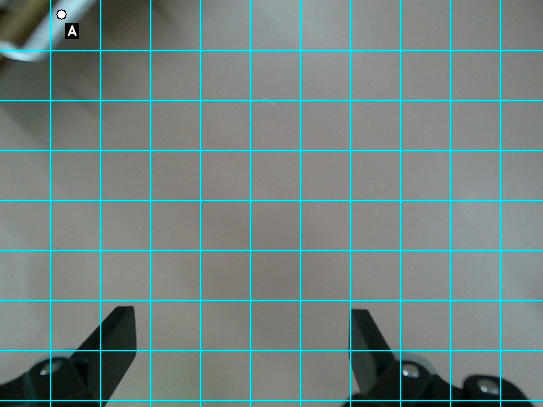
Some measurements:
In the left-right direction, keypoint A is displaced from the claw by 19.4 cm to the left.
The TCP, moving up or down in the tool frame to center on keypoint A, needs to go 20.6 cm up.
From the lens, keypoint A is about 35.9 cm away.
